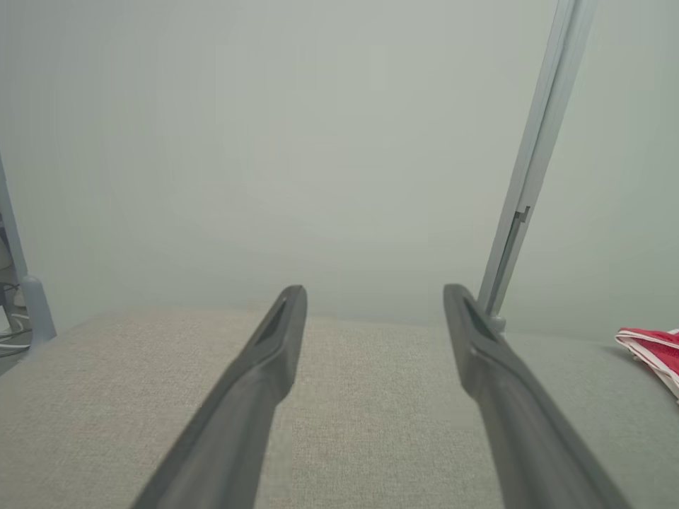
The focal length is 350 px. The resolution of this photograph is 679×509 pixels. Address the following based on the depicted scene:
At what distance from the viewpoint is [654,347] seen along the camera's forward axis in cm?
41.9

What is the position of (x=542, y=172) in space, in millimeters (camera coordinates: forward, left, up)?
(622, -384, 155)

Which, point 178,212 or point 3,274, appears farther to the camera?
point 3,274

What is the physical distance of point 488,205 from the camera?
671 millimetres

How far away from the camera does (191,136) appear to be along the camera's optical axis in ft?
2.070

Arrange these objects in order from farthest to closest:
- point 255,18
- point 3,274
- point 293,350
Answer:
point 3,274 → point 255,18 → point 293,350

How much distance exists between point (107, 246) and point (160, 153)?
22.0 centimetres

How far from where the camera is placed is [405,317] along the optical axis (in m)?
0.767

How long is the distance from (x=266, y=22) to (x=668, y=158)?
795 mm

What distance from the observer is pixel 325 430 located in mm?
304

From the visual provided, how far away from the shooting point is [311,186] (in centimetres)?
66.4

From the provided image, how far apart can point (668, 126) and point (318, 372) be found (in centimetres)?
78.7

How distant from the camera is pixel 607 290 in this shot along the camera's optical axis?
0.736m

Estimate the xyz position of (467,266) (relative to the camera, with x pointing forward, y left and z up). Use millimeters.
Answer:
(721, -272, -27)

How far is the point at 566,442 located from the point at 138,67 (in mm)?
725

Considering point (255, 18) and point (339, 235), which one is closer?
point (255, 18)

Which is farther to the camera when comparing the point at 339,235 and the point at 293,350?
the point at 339,235

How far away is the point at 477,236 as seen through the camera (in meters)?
0.696

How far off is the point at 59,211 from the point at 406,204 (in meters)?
0.642

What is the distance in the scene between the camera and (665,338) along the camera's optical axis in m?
0.420

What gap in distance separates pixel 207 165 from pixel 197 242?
0.155m

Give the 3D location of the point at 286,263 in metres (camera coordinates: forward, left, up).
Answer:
(0.728, 0.104, -0.019)

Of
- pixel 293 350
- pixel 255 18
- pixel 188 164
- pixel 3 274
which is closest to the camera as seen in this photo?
pixel 293 350
